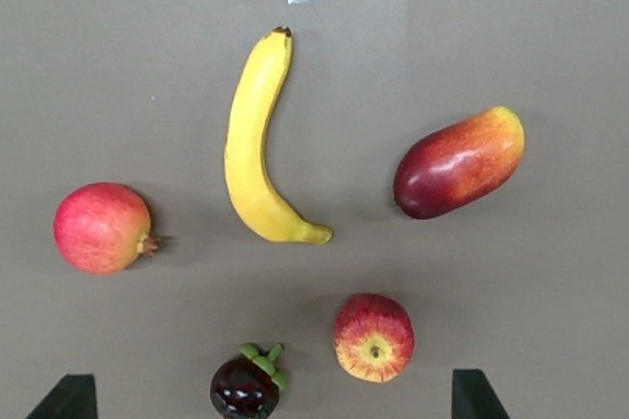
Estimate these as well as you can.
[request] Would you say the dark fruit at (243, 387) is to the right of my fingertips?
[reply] nope
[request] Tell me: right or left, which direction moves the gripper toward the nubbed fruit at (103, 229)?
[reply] left
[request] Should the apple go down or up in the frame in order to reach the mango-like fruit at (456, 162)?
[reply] up
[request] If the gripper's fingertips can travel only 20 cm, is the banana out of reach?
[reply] yep
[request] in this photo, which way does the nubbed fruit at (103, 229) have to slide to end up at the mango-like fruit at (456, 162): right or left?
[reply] right
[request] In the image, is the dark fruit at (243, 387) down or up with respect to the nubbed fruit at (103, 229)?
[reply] down
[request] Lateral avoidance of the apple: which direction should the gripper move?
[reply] left
